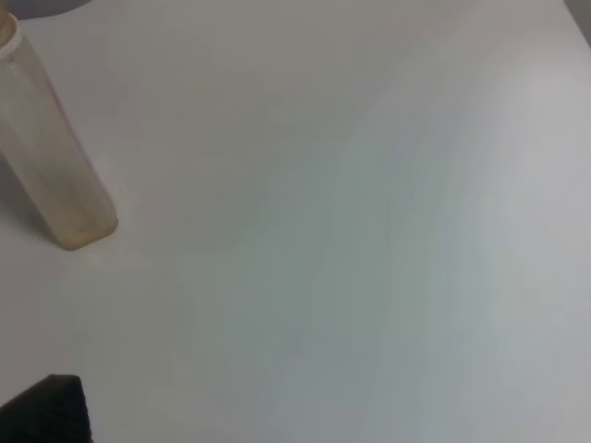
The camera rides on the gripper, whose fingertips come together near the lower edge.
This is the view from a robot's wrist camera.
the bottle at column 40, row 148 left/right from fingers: left: 0.206 m
